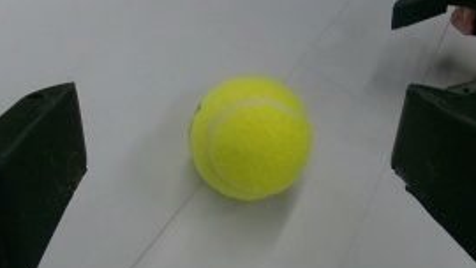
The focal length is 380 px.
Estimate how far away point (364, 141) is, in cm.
27.5
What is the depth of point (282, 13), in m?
0.343
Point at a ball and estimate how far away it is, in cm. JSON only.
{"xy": [251, 138], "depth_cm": 18.0}
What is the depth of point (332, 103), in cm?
29.0
